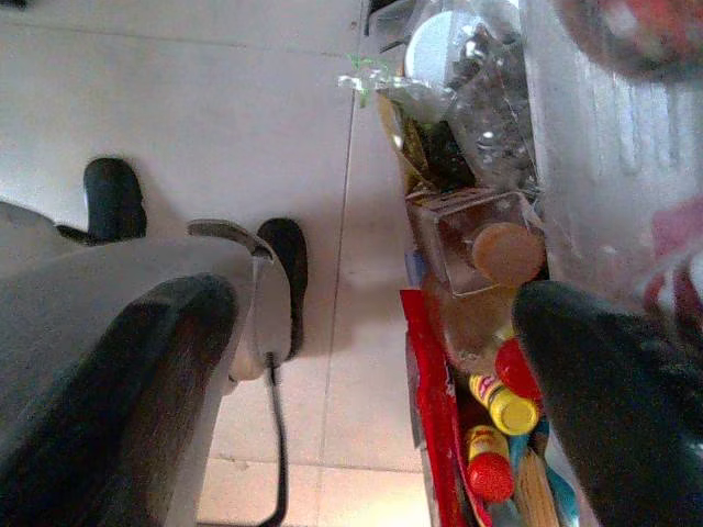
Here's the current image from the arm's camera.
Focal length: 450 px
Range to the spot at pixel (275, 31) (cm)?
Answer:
57.0 cm, roughly.
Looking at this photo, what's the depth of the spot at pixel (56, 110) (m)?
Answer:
The camera is 0.585 m from the spot at pixel (56, 110).
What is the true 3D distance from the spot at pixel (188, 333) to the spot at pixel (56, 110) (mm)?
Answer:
Looks like 656 mm.
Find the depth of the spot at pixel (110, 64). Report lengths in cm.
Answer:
Depth: 57.3 cm.
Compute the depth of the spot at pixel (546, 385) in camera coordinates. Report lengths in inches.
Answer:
Somewhere near 3.6 in.
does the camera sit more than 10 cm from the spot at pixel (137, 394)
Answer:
no
